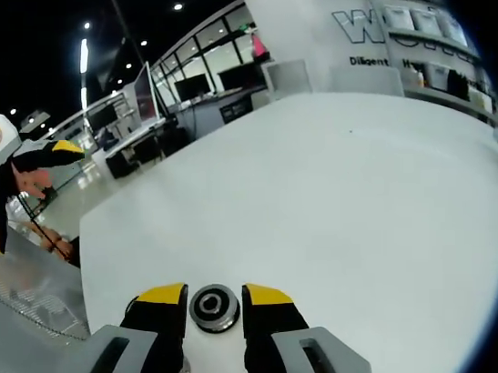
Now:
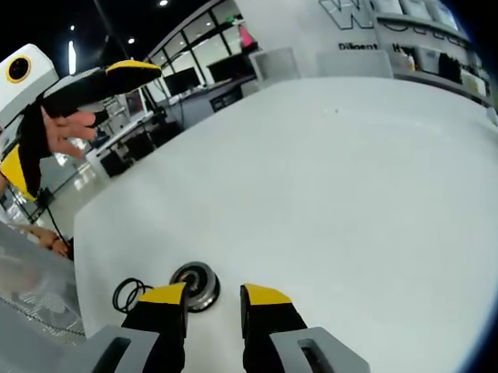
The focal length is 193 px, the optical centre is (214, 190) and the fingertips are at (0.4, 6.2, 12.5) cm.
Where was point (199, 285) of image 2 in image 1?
[221, 308]
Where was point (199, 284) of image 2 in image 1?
[221, 307]
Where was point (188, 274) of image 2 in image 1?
[210, 297]
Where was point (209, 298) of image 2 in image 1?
[230, 321]
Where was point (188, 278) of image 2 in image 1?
[209, 302]
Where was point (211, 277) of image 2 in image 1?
[233, 301]
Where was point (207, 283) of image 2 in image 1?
[228, 307]
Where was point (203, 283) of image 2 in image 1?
[225, 306]
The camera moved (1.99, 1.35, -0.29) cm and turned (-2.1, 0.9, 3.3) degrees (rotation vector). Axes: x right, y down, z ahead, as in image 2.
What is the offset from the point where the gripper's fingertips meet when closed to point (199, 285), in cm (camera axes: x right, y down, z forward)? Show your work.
In image 1: (221, 308)
Lens distortion: too large to triangulate
Depth: about 14.0 cm
Right of the camera: about -1.1 cm
Down from the camera: about 7.5 cm
Offset = (right, down, depth) - fingertips = (-1.1, 7.5, 14.0) - (0.4, 6.2, 12.5) = (-1.5, 1.3, 1.5) cm
Would closing now pinch that exact spot? maybe
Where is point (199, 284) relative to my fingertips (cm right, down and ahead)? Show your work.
In image 1: (221, 307)
Lens distortion: too large to triangulate
Depth: about 14.0 cm
Right of the camera: about -1.1 cm
Down from the camera: about 7.4 cm
Offset = (right, down, depth) - fingertips = (-1.1, 7.4, 14.0) - (0.4, 6.2, 12.5) = (-1.5, 1.2, 1.5) cm
Would closing now pinch that exact spot? maybe
